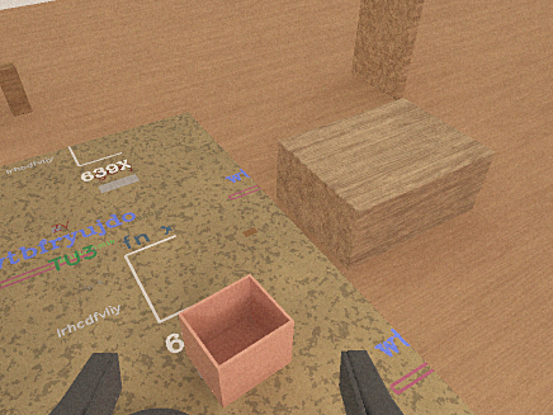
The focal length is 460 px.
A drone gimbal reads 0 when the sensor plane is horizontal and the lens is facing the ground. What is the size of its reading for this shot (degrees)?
49

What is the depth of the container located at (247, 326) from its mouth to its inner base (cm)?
6

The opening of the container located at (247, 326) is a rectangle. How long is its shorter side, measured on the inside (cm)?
6

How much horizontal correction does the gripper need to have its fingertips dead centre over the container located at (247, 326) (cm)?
14

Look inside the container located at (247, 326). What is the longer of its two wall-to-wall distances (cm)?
7

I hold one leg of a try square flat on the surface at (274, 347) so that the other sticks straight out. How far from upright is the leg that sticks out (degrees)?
90

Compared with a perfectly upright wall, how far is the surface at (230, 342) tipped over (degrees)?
90

